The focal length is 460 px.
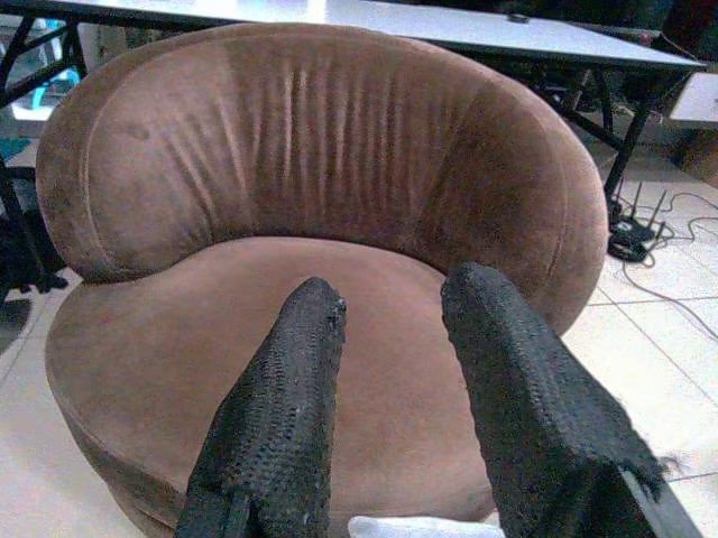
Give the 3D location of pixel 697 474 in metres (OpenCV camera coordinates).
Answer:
(0.734, 0.452, 1.002)

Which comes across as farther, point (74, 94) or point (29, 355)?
point (29, 355)

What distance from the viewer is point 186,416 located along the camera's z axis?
1.769 feet

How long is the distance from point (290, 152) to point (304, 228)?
0.145 metres

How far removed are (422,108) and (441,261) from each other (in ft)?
0.918

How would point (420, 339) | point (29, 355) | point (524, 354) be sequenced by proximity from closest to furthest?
1. point (524, 354)
2. point (420, 339)
3. point (29, 355)

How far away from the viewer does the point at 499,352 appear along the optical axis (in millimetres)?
73

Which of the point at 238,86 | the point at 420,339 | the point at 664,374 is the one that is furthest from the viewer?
the point at 664,374

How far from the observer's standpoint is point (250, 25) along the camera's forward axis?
83.8 centimetres

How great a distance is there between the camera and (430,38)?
96.5cm

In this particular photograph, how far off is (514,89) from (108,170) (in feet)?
2.201

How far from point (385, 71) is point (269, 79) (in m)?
0.208

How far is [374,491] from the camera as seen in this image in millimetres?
518

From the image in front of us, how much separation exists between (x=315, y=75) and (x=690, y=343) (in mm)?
1319

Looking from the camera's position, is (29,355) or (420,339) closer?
(420,339)

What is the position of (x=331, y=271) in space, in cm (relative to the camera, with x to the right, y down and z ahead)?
(-5.3, 0.6, 79.1)

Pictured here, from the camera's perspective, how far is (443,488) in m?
0.536

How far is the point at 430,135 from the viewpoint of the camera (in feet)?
2.681

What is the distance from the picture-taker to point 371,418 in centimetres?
55.7

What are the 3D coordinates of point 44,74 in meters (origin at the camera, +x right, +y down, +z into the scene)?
(-0.835, -0.510, 1.197)

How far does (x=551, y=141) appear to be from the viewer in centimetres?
71.5

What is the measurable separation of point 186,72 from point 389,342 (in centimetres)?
55.3

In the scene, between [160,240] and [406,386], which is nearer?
[406,386]
